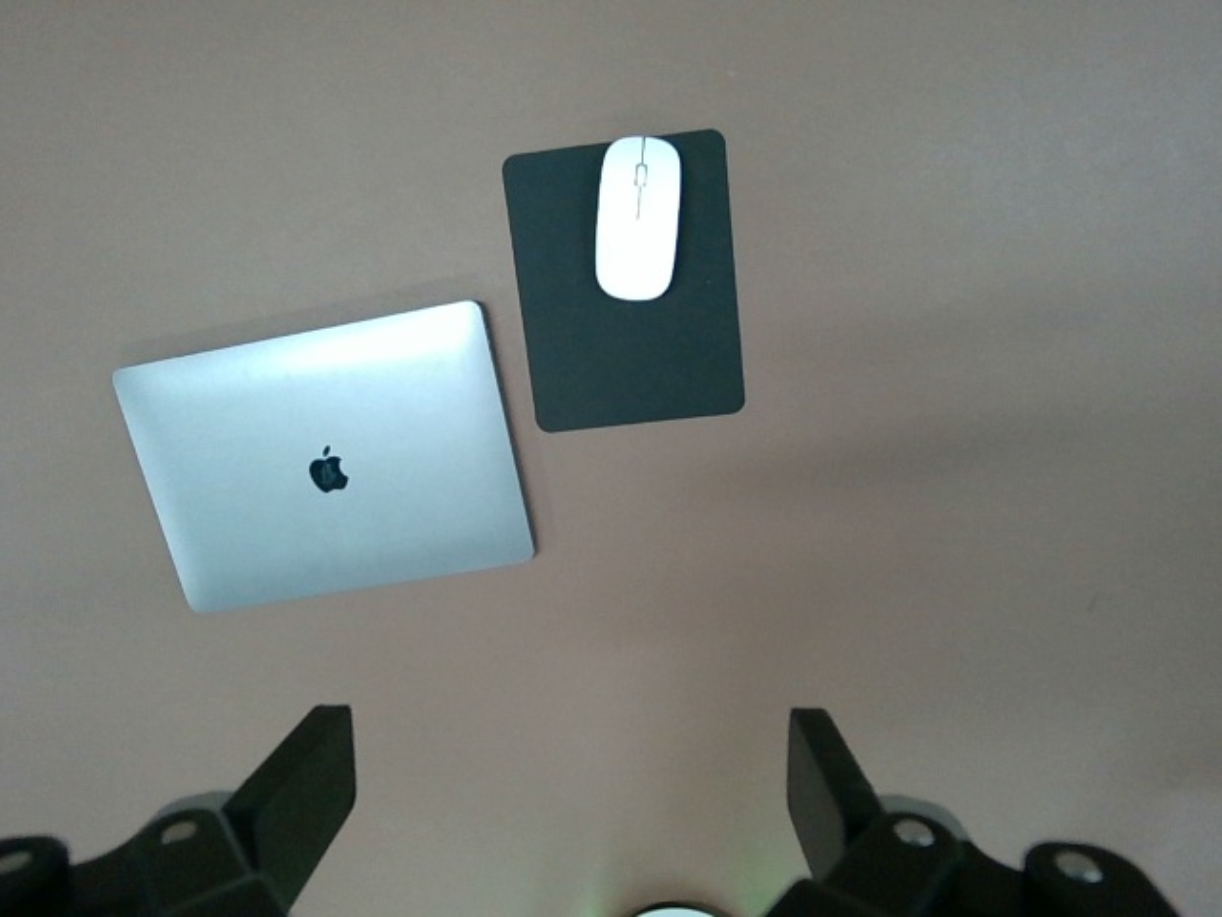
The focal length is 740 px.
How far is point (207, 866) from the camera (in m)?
0.097
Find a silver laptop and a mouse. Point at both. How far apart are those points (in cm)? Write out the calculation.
Silver laptop: pixel (333, 459), depth ≈ 59.1 cm
Mouse: pixel (642, 172), depth ≈ 52.0 cm
Offset across the image ≈ 31.7 cm
Depth offset = 59.1 − 52.0 = 7.1 cm
Distance = √(offset across the image² + depth offset²) = √(31.7² + 7.1²) = 32.5 cm
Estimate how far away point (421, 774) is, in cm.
66.8
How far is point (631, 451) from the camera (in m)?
0.591
